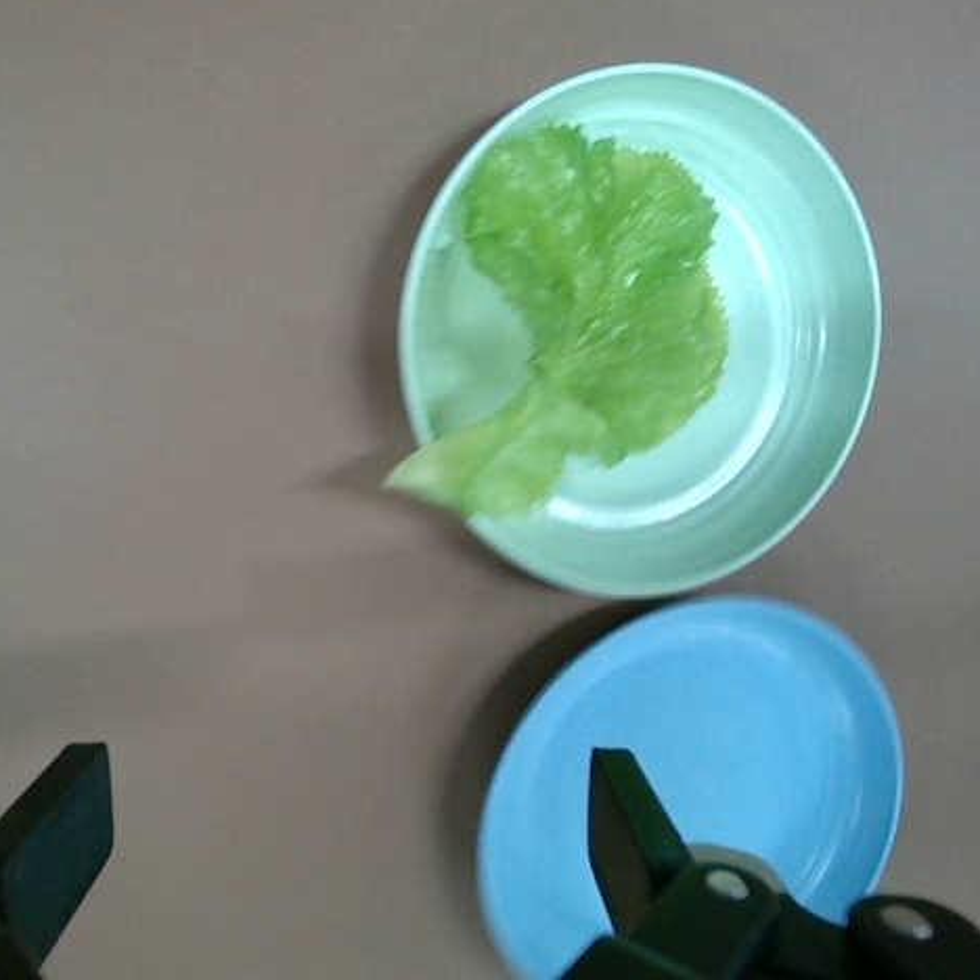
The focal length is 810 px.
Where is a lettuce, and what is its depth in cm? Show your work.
Pixel: (587, 231)
Endpoints: (531, 509), (627, 149)
Apparent size = √((627 − 531)² + (509 − 149)²) = 373 px
Actual size ≈ 14.0 cm
Distance = focal length × actual size / apparent size = 810 × 14.0 / 373 = 30.4 cm
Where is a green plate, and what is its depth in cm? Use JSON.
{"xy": [666, 520], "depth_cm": 33.3}
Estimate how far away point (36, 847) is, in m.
0.121
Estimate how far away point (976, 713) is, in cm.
39.2
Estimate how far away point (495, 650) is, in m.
0.336
